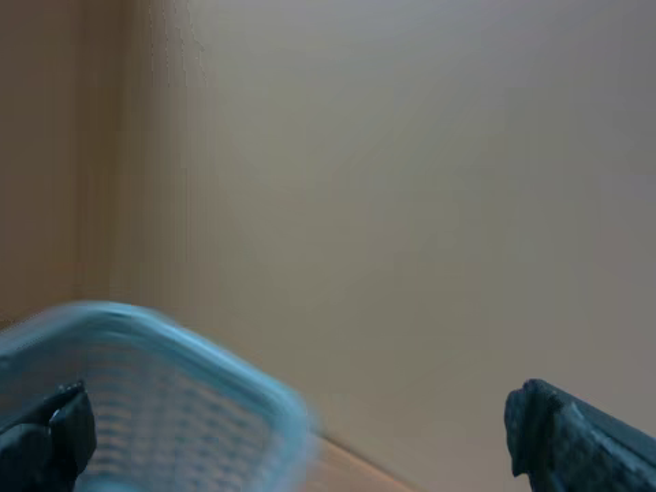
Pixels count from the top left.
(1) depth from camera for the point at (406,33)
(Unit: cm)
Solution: Roughly 54.4 centimeters.
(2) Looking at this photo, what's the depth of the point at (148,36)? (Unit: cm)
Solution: Looks like 67.4 centimeters.
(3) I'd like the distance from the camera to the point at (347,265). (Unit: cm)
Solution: About 66.2 centimeters.
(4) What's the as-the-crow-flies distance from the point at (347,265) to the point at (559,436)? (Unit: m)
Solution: That's roughly 0.578 meters.
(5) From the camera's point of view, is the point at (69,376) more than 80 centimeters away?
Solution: No.
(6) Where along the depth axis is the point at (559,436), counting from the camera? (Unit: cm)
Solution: 8.4 centimeters from the camera.
